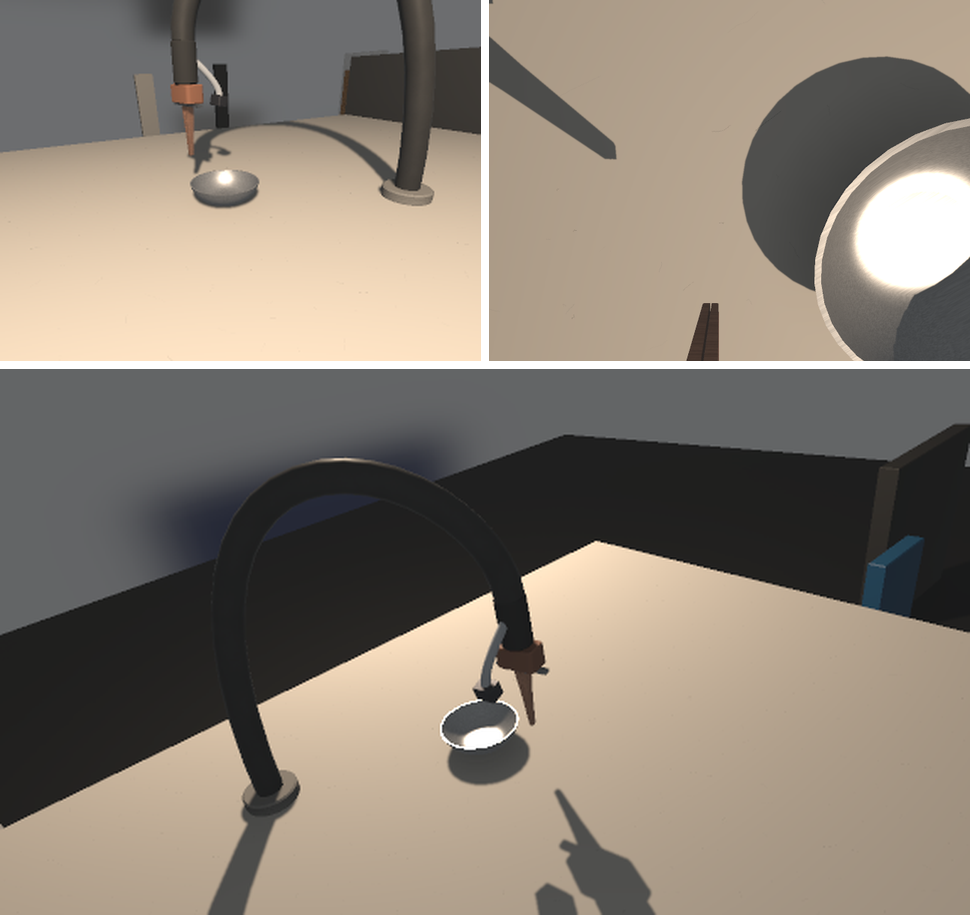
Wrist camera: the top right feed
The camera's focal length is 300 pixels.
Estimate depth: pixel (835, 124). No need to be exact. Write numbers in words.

sixteen centimetres

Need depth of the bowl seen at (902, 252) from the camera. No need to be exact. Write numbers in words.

seventeen centimetres

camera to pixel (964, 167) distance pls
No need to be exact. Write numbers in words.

fifteen centimetres

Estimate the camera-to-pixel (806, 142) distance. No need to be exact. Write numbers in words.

sixteen centimetres

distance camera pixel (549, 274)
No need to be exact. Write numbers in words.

nineteen centimetres

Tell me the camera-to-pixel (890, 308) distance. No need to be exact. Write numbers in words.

seventeen centimetres

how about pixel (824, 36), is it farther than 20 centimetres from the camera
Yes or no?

no

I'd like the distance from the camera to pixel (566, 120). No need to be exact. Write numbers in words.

seventeen centimetres

